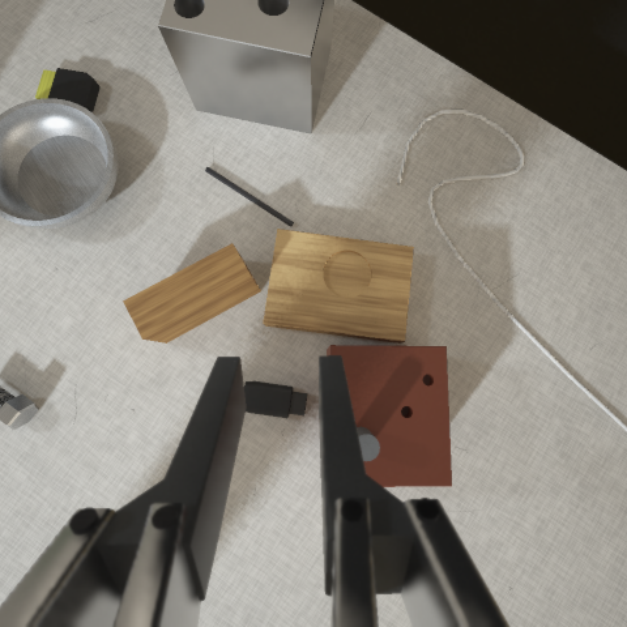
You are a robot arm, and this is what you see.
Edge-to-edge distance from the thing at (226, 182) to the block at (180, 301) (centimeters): 4.1
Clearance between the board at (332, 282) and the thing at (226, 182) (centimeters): 0.8
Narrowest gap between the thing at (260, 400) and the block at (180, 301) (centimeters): 5.3
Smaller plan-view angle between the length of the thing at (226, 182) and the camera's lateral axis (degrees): 34
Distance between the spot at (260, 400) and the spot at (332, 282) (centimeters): 9.7
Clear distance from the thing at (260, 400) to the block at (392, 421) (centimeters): 1.4
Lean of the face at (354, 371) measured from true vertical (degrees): 90
